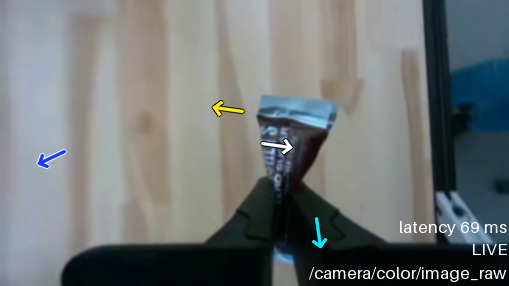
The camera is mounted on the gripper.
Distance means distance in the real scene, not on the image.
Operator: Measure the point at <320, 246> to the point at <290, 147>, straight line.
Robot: 3.8 cm.
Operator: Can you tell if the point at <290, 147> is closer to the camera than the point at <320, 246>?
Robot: No.
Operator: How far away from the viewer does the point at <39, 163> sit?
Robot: 21.5 cm.
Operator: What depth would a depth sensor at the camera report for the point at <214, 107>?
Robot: 22.0 cm.
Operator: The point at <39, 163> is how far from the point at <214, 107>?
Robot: 15.4 cm.
